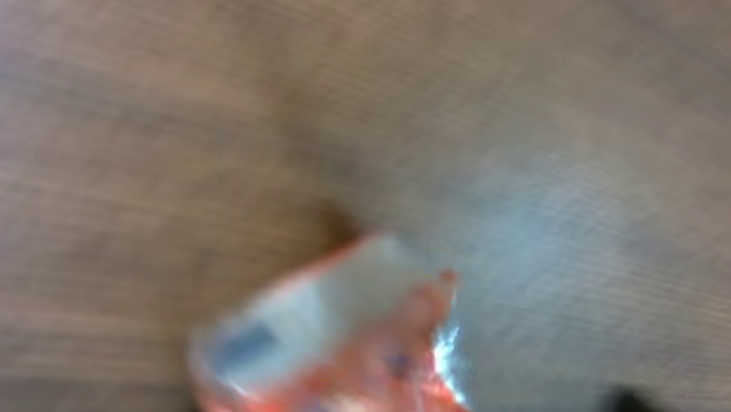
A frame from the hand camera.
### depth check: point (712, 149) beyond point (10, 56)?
Yes.

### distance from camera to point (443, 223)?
Depth: 5.3 in.

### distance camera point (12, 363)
I'd estimate 4.3 in.

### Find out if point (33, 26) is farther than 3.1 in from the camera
Yes.

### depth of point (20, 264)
It's roughly 4.2 in from the lens.

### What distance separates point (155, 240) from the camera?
Roughly 4.5 in.

